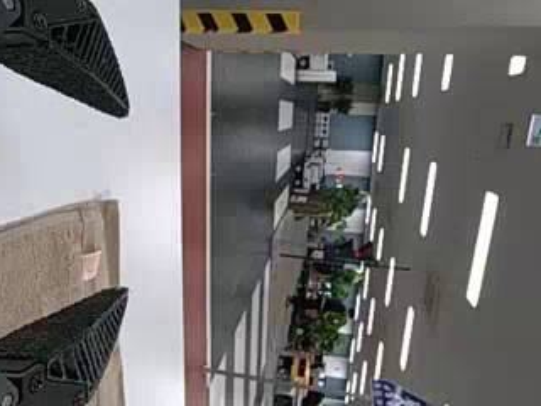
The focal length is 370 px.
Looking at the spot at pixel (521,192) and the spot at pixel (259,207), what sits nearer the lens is the spot at pixel (521,192).
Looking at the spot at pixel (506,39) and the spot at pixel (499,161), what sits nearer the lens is the spot at pixel (506,39).
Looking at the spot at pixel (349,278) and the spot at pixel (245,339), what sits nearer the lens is the spot at pixel (245,339).
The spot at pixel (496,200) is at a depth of 3.70 metres.
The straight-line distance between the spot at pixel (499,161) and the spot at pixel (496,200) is 0.41 metres.
